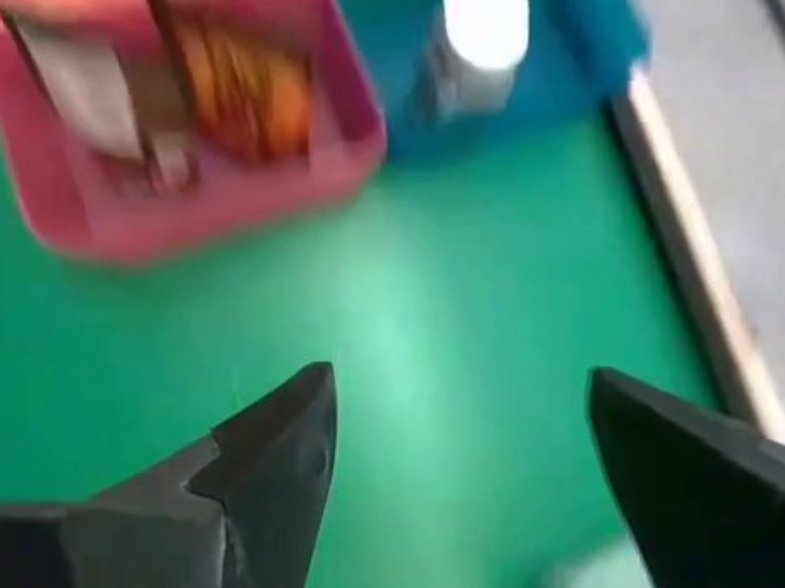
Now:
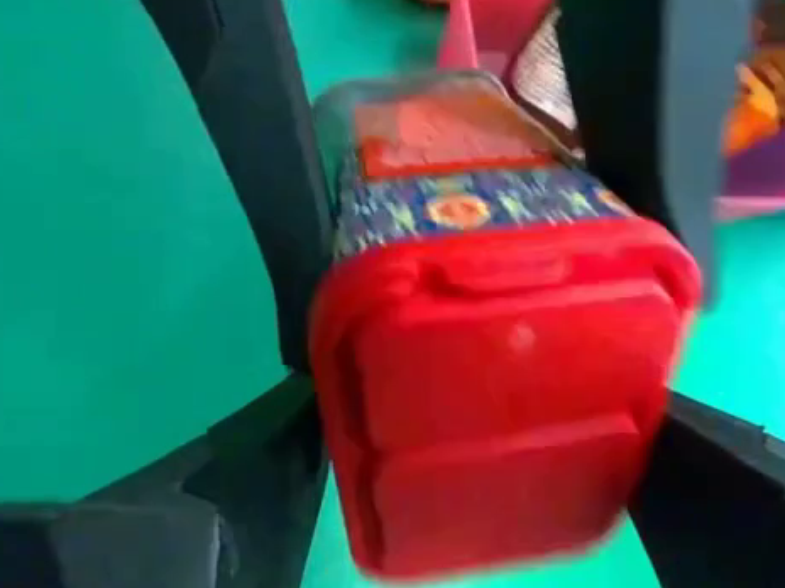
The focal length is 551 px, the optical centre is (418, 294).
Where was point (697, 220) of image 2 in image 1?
moved
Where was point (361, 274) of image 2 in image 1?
moved
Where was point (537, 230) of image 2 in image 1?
out of view
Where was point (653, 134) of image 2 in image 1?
moved
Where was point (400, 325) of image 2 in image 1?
out of view
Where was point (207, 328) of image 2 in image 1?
out of view
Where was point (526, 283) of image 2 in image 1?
out of view
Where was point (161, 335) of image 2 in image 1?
out of view
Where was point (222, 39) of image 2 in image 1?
out of view
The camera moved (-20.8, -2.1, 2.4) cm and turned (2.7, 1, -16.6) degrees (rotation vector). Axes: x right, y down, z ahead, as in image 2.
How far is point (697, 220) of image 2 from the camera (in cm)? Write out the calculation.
Match in image 1: it moved, so can't triangulate
Depth ≈ 7.5 cm
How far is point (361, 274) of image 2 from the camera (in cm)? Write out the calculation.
Match in image 1: it moved, so can't triangulate
Depth ≈ 5.9 cm
